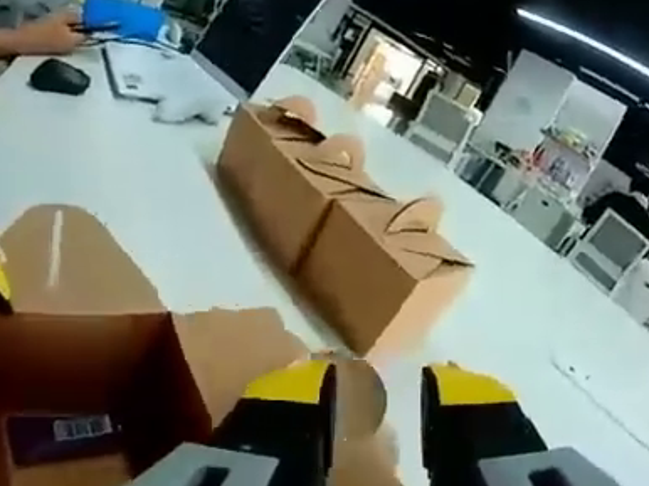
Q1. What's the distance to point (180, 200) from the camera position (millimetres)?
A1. Estimated at 327 mm.

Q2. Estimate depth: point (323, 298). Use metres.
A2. Maybe 0.292 m.

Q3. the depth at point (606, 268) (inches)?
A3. It's about 76.4 in away.

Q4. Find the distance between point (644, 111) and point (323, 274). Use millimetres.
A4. That's roughly 5691 mm.

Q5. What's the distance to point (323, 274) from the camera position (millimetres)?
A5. Around 291 mm.

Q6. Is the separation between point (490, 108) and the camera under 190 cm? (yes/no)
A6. no

